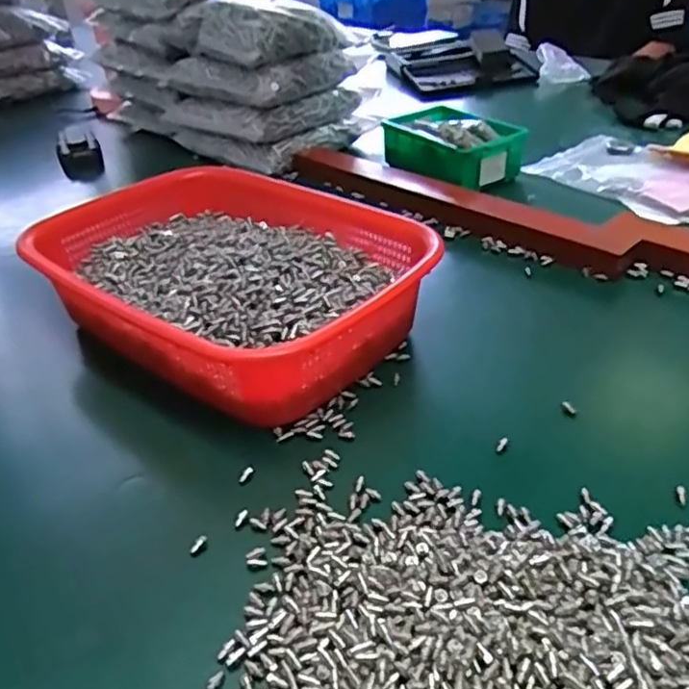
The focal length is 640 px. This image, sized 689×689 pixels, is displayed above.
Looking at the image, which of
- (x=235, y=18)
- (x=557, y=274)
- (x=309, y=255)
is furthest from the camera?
(x=235, y=18)

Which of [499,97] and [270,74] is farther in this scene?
[499,97]

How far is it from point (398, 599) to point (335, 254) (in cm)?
28.7

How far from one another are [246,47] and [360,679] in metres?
0.660

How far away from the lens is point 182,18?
2.446 ft

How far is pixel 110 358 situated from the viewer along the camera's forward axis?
0.462 m

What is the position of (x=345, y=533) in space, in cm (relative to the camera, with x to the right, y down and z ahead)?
(0.1, 9.8, 32.7)

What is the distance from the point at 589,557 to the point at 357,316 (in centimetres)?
17.7

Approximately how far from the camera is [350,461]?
1.231ft

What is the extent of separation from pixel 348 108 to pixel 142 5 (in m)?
0.264

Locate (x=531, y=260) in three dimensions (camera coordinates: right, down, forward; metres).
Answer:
(0.165, -0.074, 0.564)

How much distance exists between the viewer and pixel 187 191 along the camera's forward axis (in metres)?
0.572

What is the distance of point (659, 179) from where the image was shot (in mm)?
679

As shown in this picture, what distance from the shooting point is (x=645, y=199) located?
2.113ft

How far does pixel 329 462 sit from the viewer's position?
0.371m

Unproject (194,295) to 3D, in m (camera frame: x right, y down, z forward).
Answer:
(-0.104, -0.033, 0.443)

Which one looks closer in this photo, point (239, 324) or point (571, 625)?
point (571, 625)

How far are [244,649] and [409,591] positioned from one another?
0.078 m

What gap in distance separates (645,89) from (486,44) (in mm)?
295

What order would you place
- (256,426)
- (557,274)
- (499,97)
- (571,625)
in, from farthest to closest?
(499,97) > (557,274) > (256,426) > (571,625)

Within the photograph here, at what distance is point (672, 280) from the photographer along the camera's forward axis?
525 millimetres

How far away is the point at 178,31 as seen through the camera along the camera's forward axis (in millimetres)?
748
